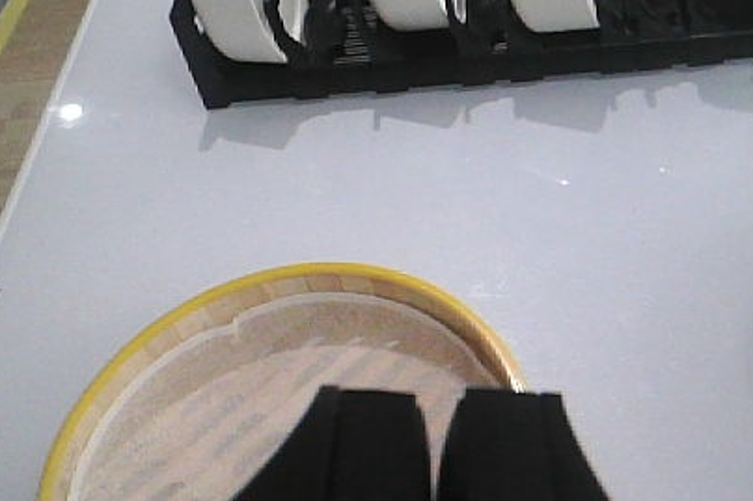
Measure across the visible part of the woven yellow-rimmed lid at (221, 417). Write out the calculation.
True span ≈ 20.7 cm
Endpoints: (39, 493), (473, 313)
Apparent span = √((473 - 39)² + (493 - 313)²) = 470 px
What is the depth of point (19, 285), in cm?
56.9
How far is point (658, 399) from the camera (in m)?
0.46
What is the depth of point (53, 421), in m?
0.50
